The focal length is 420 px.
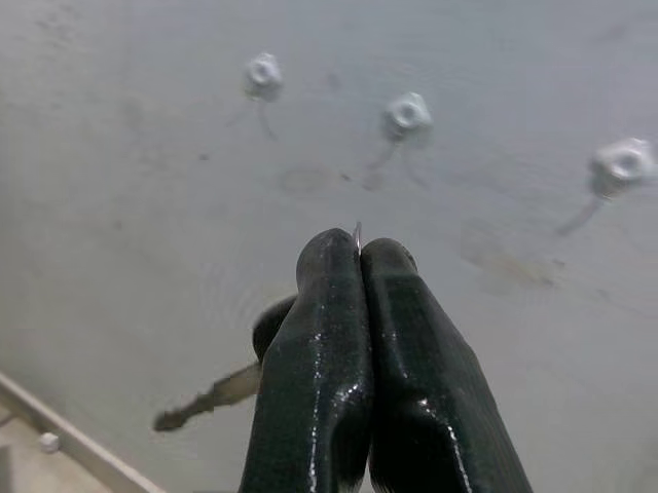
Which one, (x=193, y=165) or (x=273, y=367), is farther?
(x=193, y=165)

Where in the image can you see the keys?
(210, 399)

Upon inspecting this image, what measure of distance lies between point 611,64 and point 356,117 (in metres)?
0.28

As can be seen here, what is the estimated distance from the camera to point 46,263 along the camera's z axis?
932 mm

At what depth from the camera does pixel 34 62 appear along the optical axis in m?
0.85

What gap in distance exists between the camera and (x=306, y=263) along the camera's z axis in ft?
0.27

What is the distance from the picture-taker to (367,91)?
530 millimetres

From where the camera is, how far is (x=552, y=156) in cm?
45.6

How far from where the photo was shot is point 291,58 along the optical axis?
0.57m

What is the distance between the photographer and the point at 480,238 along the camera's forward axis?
1.661 feet

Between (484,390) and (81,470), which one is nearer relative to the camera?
(484,390)

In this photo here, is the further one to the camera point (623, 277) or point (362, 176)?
point (362, 176)

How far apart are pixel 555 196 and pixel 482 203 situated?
77 mm

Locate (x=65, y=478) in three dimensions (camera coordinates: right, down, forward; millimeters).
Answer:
(-625, 553, 986)

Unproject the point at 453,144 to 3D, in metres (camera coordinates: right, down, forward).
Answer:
(0.147, -0.118, 0.497)

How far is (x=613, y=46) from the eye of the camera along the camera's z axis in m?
0.42

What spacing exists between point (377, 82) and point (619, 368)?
0.44 metres

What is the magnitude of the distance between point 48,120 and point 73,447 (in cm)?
76.7
